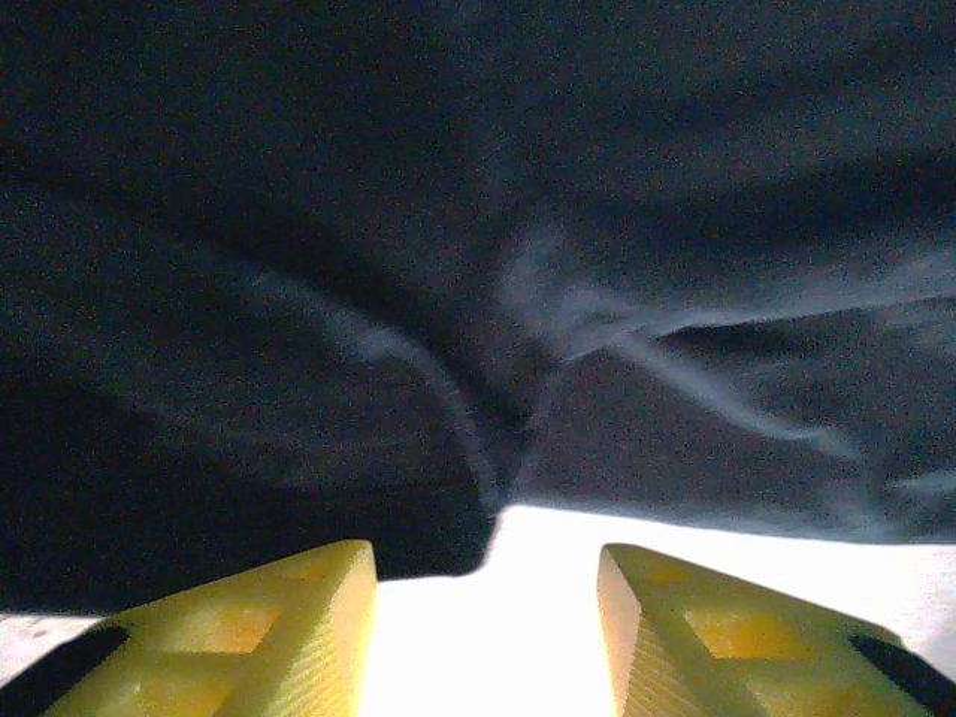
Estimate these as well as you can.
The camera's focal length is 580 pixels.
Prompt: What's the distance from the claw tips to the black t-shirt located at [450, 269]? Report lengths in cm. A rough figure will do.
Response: 7 cm in a straight line.

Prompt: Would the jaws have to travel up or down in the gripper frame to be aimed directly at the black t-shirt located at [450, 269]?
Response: Go up.

